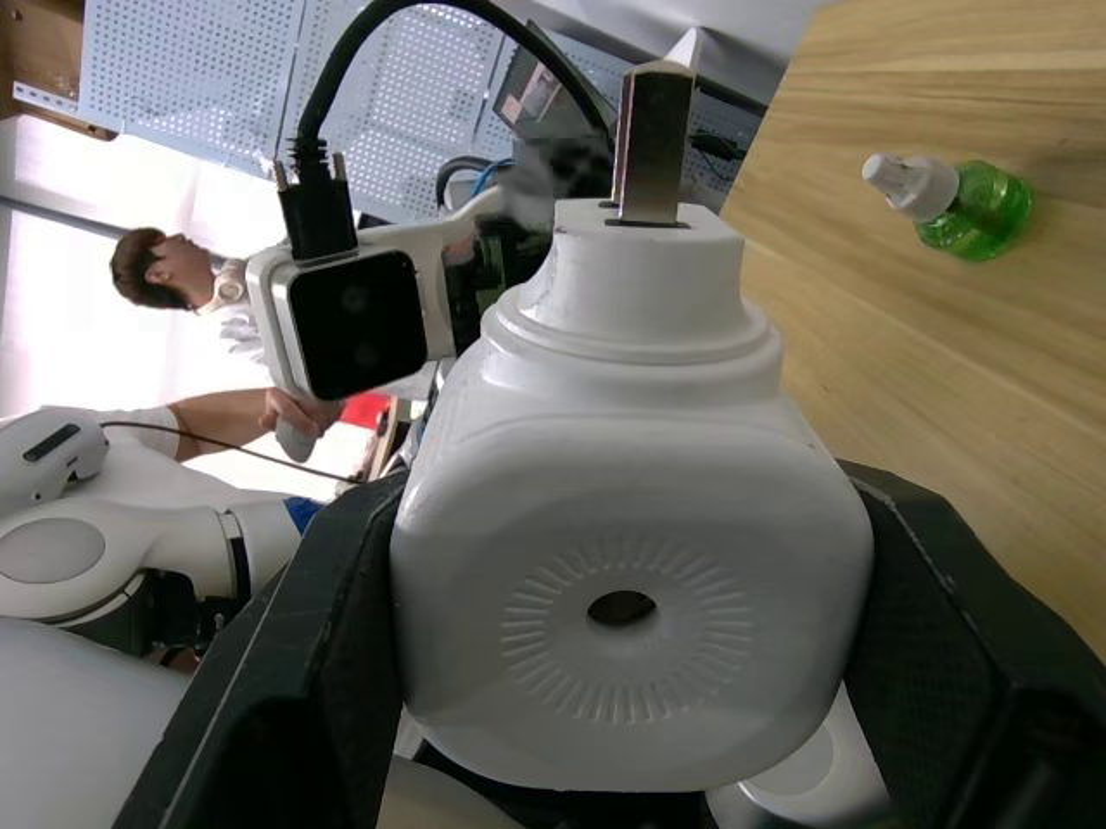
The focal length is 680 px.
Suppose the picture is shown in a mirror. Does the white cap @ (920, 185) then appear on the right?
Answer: No
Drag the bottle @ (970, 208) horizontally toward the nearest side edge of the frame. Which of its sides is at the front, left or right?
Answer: Right
